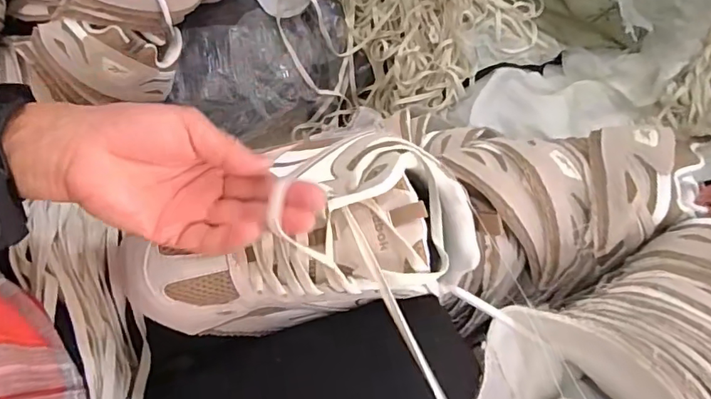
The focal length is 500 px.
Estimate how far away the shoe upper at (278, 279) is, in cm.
34.0
